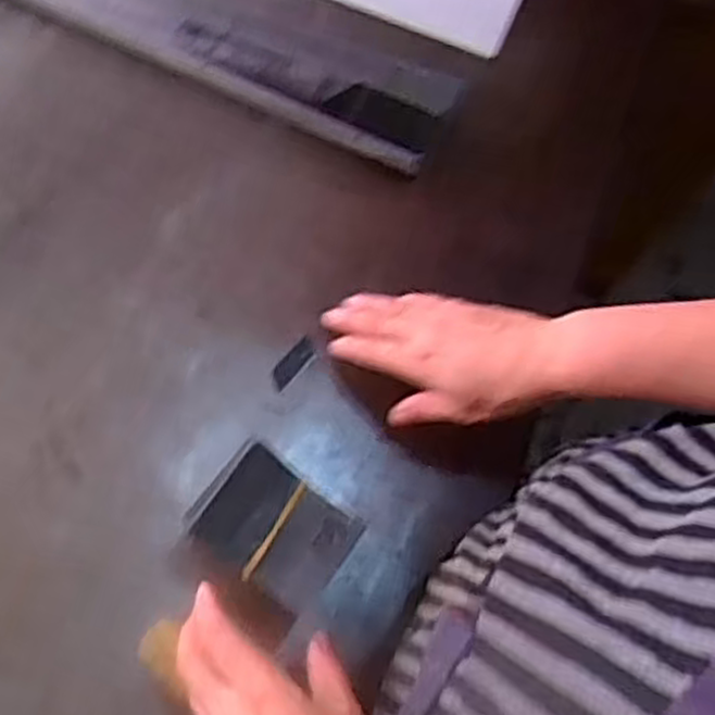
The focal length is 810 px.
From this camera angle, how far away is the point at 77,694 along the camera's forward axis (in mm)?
503

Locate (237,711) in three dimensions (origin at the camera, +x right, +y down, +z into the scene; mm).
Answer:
(-65, 174, 423)

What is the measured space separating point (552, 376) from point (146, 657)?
0.999 ft

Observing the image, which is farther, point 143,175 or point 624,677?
point 143,175

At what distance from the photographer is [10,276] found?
23.48 inches

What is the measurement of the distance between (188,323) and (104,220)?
4.62 inches

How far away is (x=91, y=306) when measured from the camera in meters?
0.596

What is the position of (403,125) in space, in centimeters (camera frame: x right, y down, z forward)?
(3.5, -20.3, 69.2)

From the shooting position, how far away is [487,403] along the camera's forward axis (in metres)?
0.515

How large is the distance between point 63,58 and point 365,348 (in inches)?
15.03

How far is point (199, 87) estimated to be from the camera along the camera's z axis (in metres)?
0.663

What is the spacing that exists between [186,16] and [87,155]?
0.569 ft

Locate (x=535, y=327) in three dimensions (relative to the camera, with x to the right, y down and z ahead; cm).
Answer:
(10.0, -2.2, 50.7)

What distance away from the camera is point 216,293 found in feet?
2.007

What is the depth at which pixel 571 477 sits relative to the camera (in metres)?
0.378

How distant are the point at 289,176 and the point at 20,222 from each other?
225 mm

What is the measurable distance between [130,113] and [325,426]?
1.023ft

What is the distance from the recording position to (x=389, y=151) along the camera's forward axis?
67.4 centimetres

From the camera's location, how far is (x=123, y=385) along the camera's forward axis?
1.878 feet
